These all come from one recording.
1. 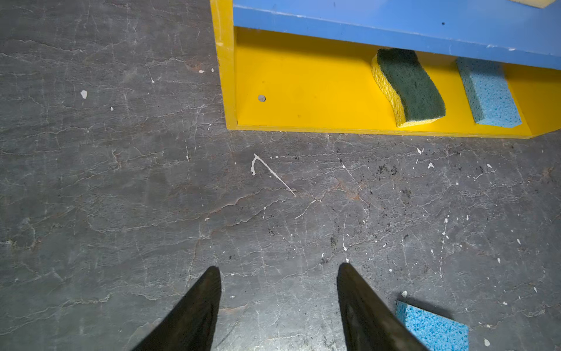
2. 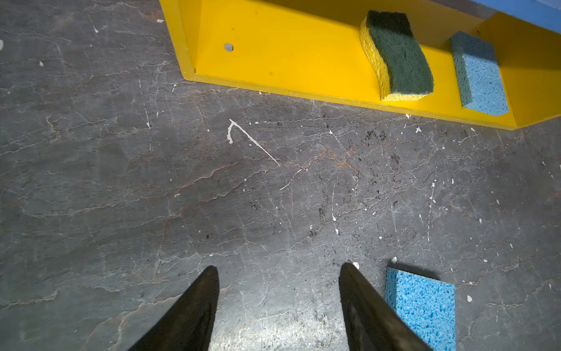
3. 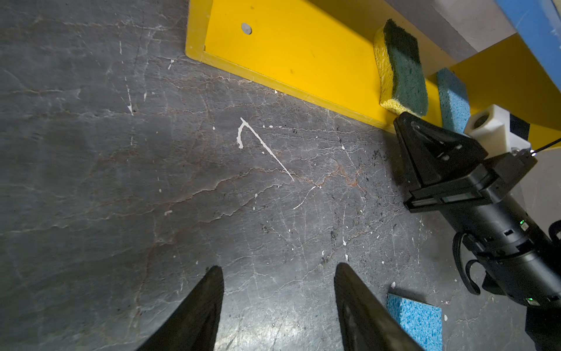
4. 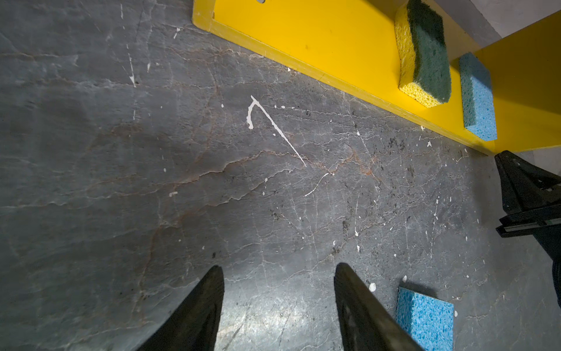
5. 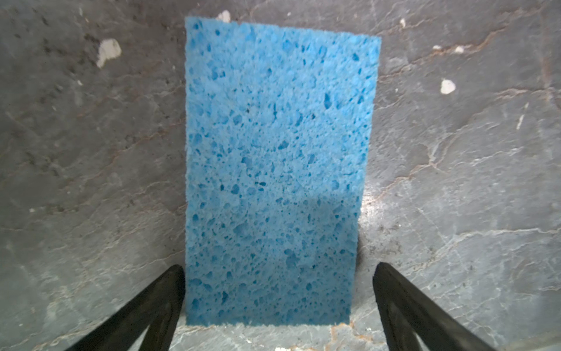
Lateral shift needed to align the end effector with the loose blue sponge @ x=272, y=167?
Probably 3 mm left.
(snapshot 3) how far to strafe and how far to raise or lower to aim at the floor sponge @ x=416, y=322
Shift 141 mm right and 136 mm down.
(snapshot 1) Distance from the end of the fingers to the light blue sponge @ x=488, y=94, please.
It's 427 mm.
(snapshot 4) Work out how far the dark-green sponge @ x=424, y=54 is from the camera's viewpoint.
Estimated at 220 mm.
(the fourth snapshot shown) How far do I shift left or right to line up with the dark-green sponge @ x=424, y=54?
163 mm right or so.
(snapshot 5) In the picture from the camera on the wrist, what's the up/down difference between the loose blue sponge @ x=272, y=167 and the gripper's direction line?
Shift 52 mm up to line up.
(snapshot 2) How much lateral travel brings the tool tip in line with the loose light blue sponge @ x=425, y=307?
It comes to 150 mm right.
